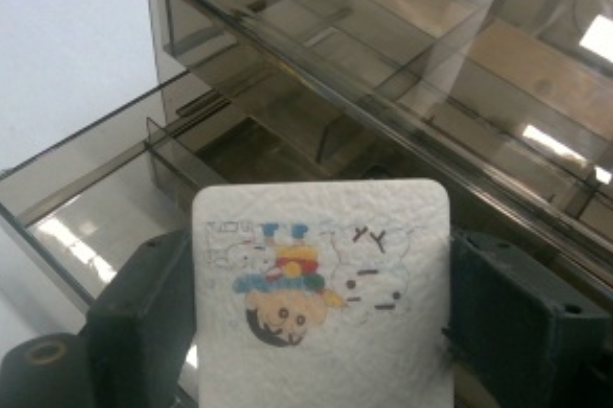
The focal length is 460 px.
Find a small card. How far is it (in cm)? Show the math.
Position in the image: (321, 254)
Endpoints: (197, 312), (448, 306)
Size in pixels = √((448 - 197)² + (312 - 306)²) = 251 px
True size ≈ 4.8 cm
Distance = focal length · true size / size in pixels = 460 · 4.8 / 251 = 8.8 cm
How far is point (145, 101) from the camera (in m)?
0.18
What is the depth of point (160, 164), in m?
0.20
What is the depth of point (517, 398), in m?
0.07
